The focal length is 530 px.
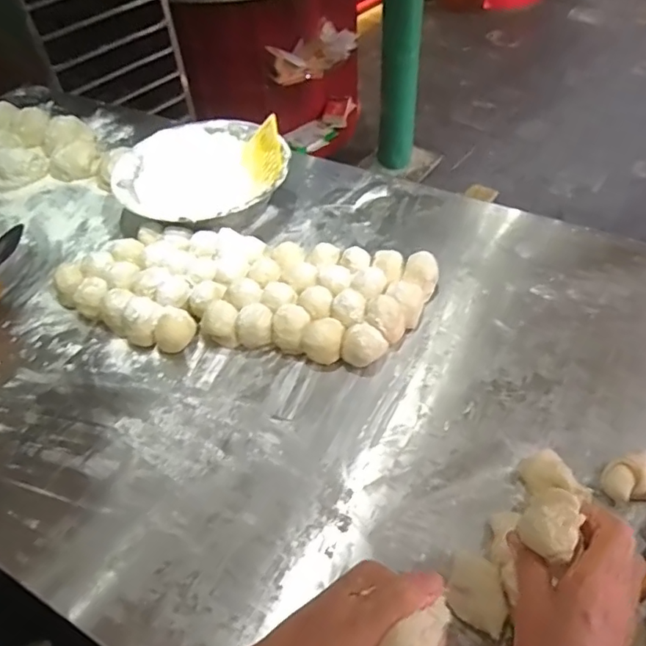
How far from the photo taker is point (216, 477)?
57.6 centimetres

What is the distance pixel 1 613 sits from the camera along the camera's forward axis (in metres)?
1.11

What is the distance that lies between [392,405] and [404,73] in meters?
1.85

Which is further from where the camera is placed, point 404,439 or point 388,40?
point 388,40

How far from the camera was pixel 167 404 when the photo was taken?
0.64 metres

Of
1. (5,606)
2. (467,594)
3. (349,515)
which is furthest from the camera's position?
(5,606)

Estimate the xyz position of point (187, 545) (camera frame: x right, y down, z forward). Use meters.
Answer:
(-0.137, 0.225, 0.523)

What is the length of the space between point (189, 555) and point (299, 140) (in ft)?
6.87

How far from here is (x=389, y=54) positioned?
204.4cm

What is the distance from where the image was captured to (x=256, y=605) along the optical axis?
486mm

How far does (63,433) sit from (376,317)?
1.333 ft

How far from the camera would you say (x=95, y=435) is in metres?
0.63

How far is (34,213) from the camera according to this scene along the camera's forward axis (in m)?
0.95

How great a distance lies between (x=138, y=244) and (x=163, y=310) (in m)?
0.14

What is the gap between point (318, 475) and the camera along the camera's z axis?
0.57 m

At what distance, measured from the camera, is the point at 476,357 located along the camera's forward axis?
2.203 feet

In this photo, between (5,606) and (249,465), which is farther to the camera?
(5,606)

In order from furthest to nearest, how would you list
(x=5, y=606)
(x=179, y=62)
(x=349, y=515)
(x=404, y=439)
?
(x=179, y=62) > (x=5, y=606) > (x=404, y=439) > (x=349, y=515)

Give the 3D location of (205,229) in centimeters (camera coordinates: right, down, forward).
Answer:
(-17.5, -13.8, 78.6)

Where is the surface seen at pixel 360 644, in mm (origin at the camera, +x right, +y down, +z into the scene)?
(22, 193, 308)

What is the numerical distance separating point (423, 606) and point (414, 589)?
11 millimetres

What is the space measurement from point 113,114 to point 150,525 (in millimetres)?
949

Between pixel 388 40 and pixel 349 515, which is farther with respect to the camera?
pixel 388 40
